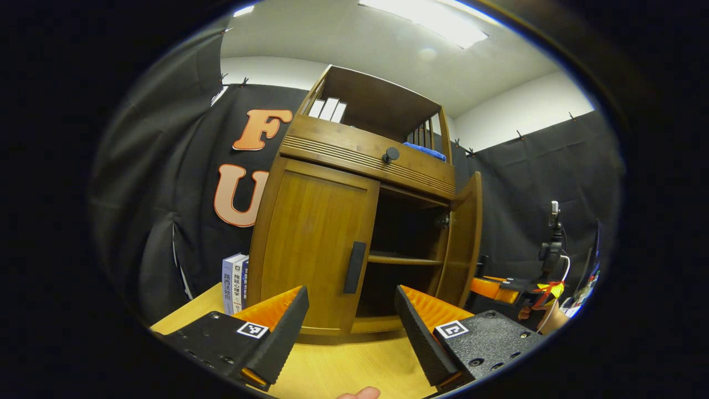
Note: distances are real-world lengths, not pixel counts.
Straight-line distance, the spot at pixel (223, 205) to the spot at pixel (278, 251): 581 mm.
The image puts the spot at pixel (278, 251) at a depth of 363 mm.
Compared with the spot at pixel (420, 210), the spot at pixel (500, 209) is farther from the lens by 232 mm.
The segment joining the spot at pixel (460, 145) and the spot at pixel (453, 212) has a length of 1132 mm.
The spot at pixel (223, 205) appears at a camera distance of 697 mm.
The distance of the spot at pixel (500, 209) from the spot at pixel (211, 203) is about 1772 mm.
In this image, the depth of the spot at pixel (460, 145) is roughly 1272 mm.
